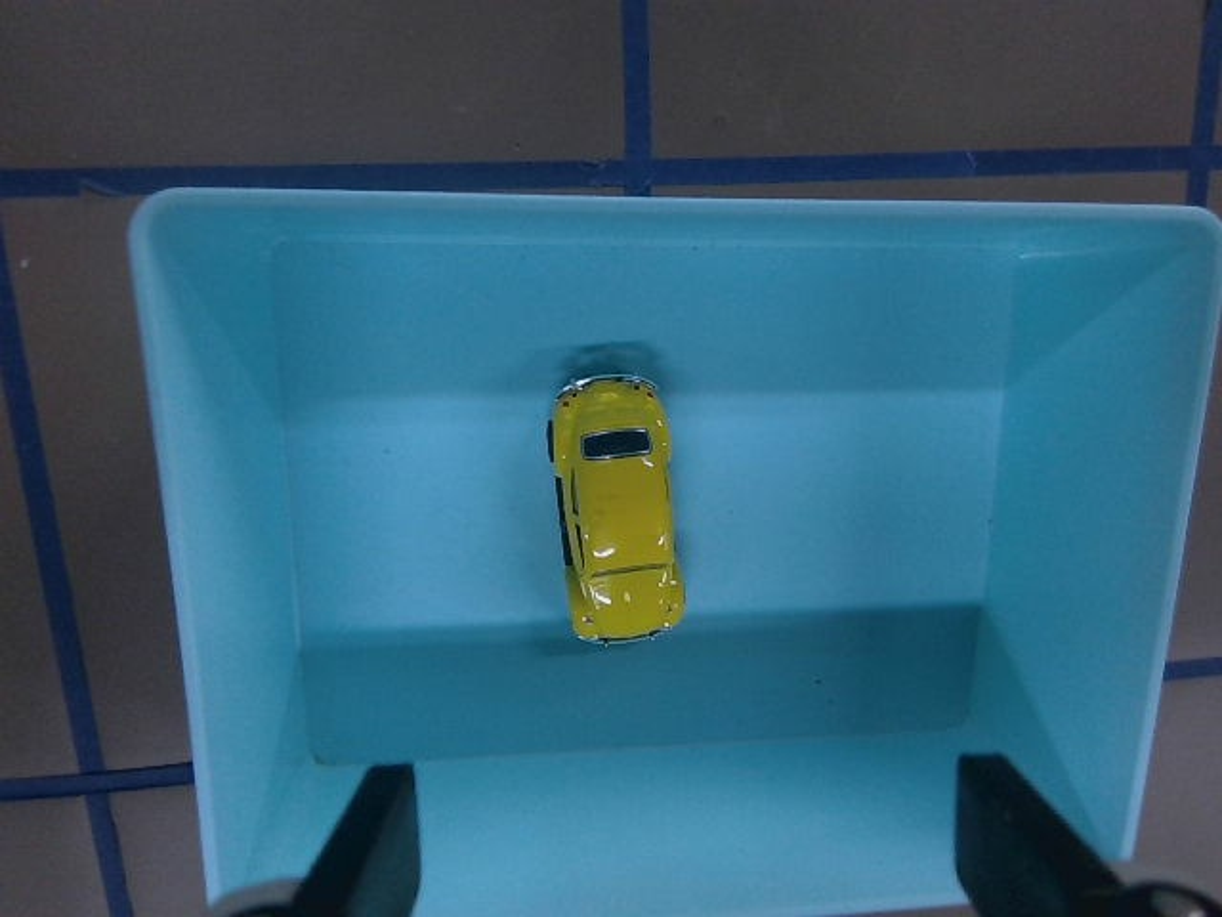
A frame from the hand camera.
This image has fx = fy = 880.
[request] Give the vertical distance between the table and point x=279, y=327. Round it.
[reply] 0cm
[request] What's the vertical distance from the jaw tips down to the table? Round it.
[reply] 21cm
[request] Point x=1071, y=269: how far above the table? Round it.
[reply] 4cm
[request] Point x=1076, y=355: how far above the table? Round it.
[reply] 4cm
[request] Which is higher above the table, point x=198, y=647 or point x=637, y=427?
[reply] Point x=198, y=647
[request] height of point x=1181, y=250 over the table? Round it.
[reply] 9cm
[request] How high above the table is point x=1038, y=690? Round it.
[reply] 4cm
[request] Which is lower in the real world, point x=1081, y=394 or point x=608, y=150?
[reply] Point x=608, y=150
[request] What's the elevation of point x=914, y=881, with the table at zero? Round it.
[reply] 8cm
